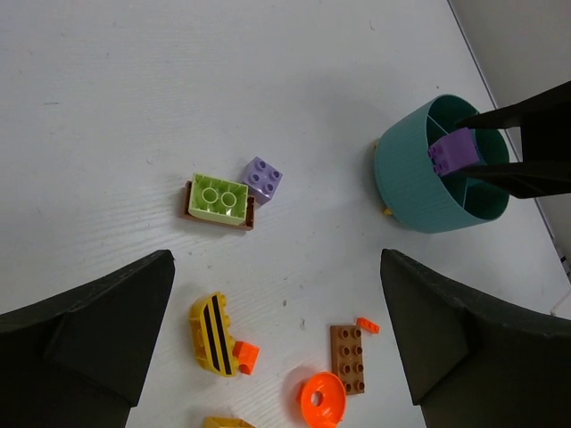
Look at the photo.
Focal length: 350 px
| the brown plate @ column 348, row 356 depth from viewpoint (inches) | 13.1 |
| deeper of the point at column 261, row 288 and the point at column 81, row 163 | point at column 261, row 288 |
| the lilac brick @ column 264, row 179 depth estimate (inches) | 12.9 |
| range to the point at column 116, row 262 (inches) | 10.4 |
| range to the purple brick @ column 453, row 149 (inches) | 12.1 |
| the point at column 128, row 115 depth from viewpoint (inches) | 11.7 |
